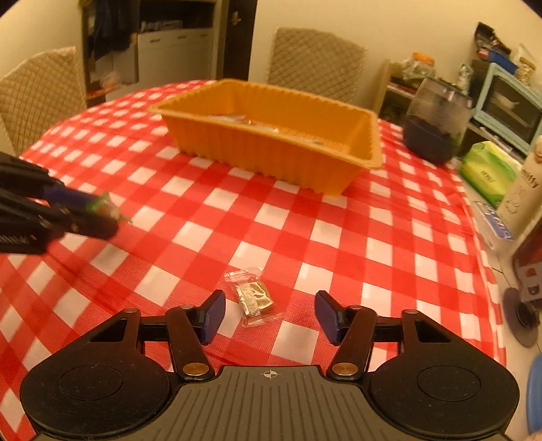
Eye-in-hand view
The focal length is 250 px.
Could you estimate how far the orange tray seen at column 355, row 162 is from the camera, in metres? Approximately 0.217 m
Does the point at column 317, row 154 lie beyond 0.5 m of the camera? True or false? False
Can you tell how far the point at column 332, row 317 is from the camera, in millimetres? Approximately 101 mm
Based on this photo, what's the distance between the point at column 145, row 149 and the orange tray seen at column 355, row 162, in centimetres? Approximately 27.7 cm
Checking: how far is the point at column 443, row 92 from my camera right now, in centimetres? Approximately 34.5 cm
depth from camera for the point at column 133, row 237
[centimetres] Approximately 20.6 cm
